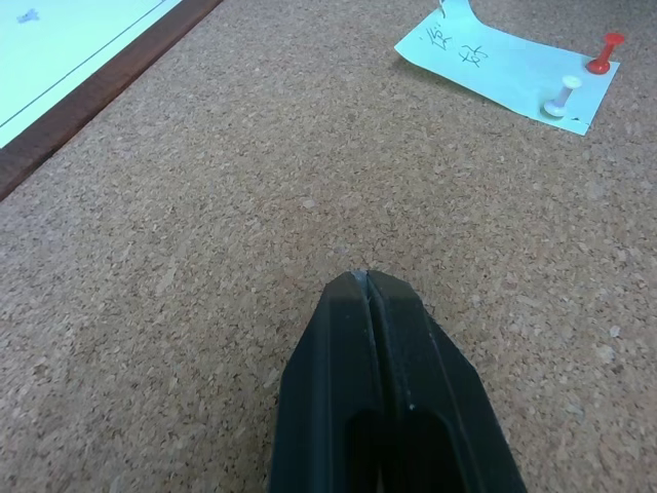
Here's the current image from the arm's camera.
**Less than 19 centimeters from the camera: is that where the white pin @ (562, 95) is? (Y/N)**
Y

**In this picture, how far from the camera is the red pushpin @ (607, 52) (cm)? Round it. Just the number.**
15

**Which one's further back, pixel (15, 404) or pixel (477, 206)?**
pixel (477, 206)

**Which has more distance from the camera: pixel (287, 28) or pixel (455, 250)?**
pixel (287, 28)

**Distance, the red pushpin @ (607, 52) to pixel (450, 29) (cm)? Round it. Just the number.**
6

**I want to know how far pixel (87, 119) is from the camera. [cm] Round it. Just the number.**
15

